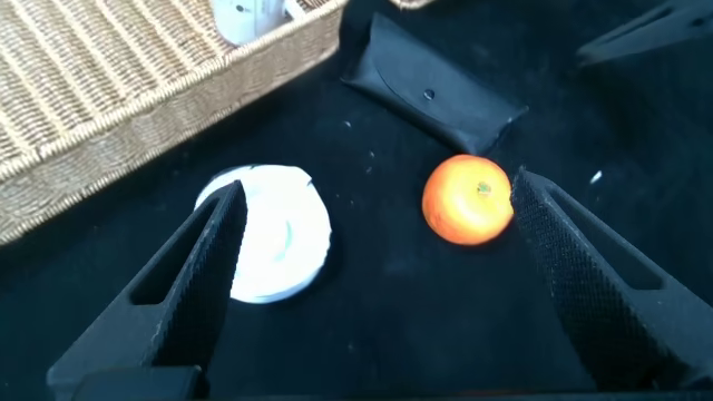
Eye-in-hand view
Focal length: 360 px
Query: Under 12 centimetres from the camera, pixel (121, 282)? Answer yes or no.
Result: no
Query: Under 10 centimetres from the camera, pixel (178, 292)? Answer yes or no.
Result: yes
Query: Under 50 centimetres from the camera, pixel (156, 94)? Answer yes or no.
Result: yes
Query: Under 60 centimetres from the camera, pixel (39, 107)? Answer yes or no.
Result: yes
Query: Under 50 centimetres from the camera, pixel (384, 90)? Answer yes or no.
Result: yes
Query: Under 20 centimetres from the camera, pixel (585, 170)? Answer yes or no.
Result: no
